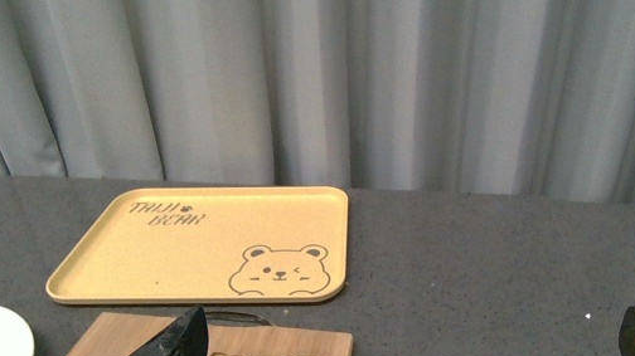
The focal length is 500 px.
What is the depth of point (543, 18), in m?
0.593
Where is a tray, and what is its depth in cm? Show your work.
Position in the image: (256, 244)
Opposite edges: (74, 247), (345, 244)
Size in the image = √((345 − 74)² + (247 − 244)²) = 271 px
True size ≈ 31.5 cm
Depth = focal length × true size / size in the image = 500 × 31.5 / 271 = 58.1 cm
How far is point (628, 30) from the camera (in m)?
0.595
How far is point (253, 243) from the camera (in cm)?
60.2
